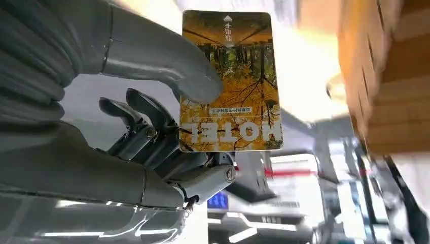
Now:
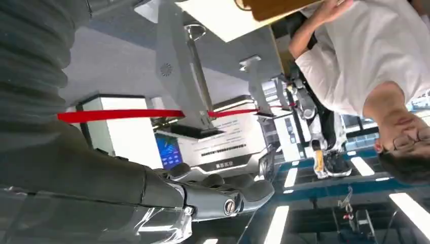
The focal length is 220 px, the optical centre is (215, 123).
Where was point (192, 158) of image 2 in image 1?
[238, 204]
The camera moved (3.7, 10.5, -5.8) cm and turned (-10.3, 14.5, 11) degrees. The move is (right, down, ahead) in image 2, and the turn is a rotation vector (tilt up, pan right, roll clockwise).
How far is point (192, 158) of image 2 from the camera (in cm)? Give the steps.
In image 1: (238, 204)
Lens distortion: small
With the camera's turn undone = (238, 204) rotated by (10.3, -14.5, -11) degrees = (193, 161)
Disparity in y = 161 - 158 = 3 px, too small to triangulate
Depth ≈ 705.9 cm
